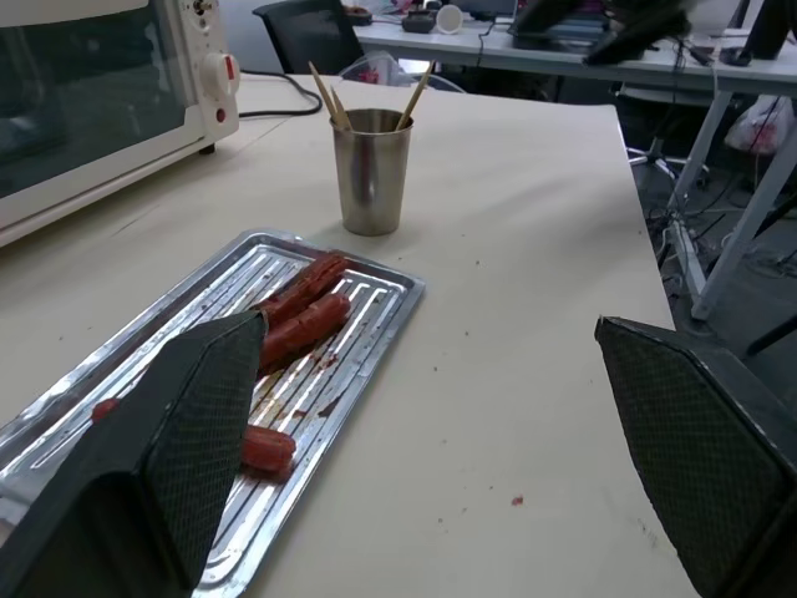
Operator: If you convert top-origin pixel y to y-up coordinates using y' = height - y, which has the larger y', the sausage at (321, 318) or the thin pale wooden skewer at (405, 118)?
Robot: the thin pale wooden skewer
Operator: When handing tools across in bottom-to-top image order, which of the thin pale wooden skewer at (405, 118) or the sausage at (321, 318) passes over last?
Robot: the thin pale wooden skewer
